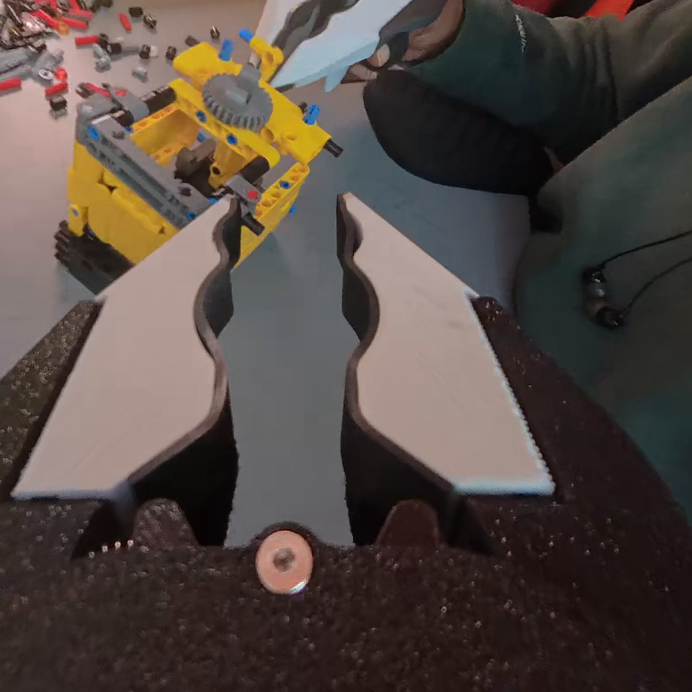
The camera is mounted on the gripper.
Out of the point at (508, 603) and the point at (119, 211), closest to the camera is the point at (508, 603).
Of the point at (469, 50) and the point at (219, 254), the one in front from the camera's view is the point at (219, 254).
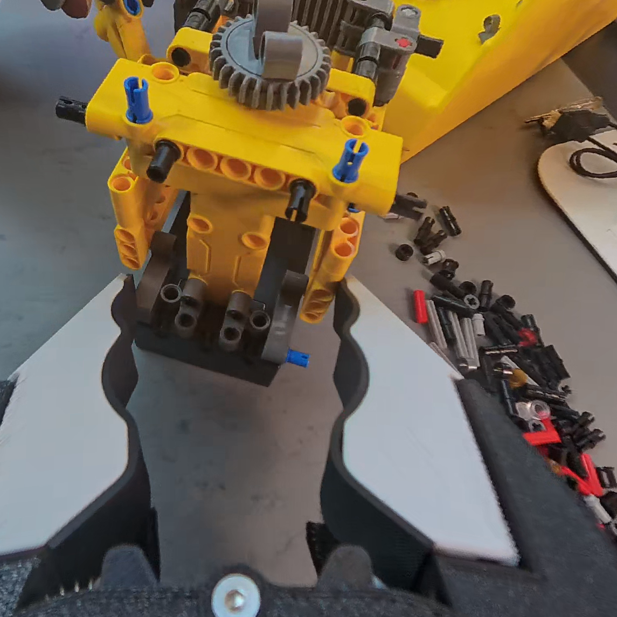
Out of the point at (608, 311) and the point at (323, 172), closest to the camera is the point at (323, 172).
Of the point at (336, 182) and the point at (7, 183), the one in front from the camera's view is the point at (336, 182).
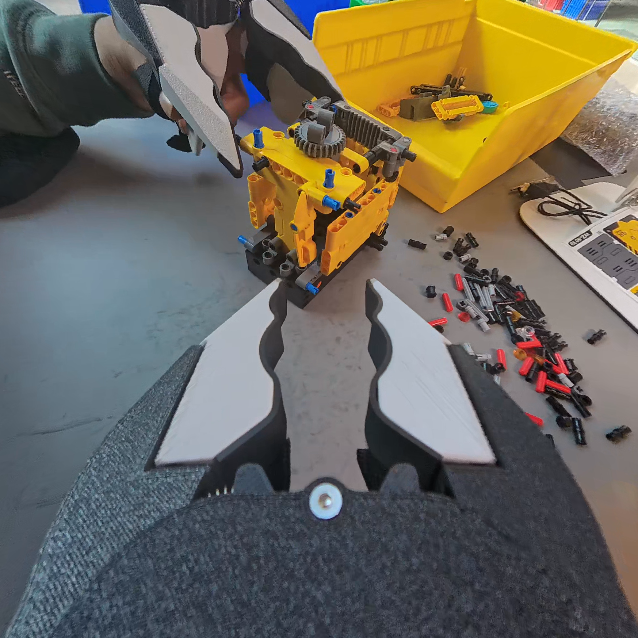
Out of the point at (465, 4) and the point at (66, 374), closest to the camera is the point at (66, 374).
Of the point at (156, 386) and the point at (278, 53), the one in front from the camera's view is the point at (156, 386).
